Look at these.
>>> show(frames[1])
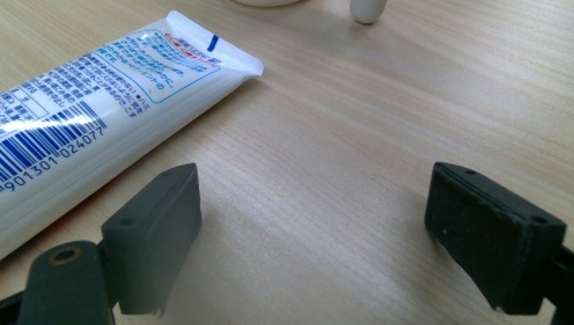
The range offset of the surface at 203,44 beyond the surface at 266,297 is 4.4 centimeters.
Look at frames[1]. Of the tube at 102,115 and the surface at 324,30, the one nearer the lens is the tube at 102,115.
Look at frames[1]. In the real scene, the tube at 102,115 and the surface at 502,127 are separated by 15.3 centimeters, point to point.
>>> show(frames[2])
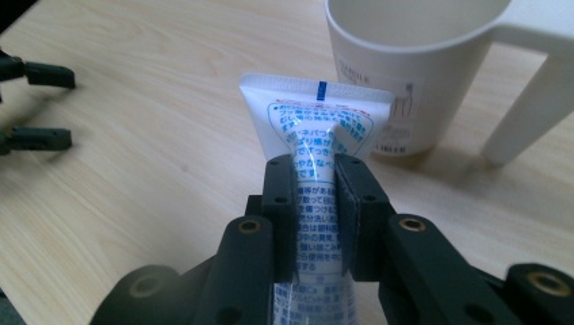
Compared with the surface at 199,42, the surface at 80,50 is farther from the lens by 4.8 centimeters.
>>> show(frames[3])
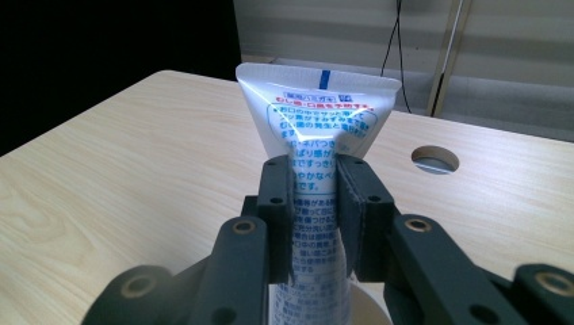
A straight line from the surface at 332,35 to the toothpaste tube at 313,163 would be 155.2 centimeters long.
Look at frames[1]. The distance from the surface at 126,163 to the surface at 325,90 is 8.7 centimeters.
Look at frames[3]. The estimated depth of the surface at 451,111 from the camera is 149.5 centimeters.
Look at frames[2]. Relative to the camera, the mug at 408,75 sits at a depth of 12.3 centimeters.
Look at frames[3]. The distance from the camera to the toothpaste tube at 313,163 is 9.3 centimeters.
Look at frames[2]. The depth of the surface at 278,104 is 12.1 centimeters.
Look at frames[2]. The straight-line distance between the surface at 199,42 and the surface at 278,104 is 22.0 centimeters.
